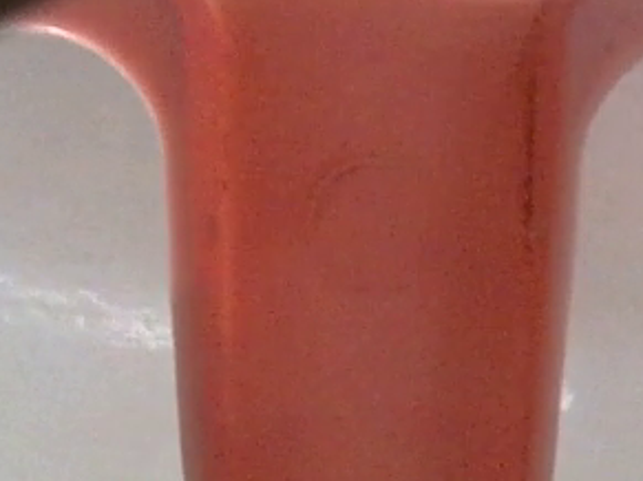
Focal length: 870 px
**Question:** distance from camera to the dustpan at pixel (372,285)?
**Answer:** It's roughly 6.1 centimetres from the lens.

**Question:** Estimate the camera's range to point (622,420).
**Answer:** I'd say 14.1 centimetres.

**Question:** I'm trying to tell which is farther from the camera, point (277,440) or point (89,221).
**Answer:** Point (89,221) is further away.

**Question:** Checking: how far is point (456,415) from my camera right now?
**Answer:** 6.1 centimetres from the camera.

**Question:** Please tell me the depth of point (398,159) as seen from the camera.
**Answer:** I'd estimate 5.9 centimetres.

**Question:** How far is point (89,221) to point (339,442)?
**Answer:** The distance is about 8.8 centimetres.

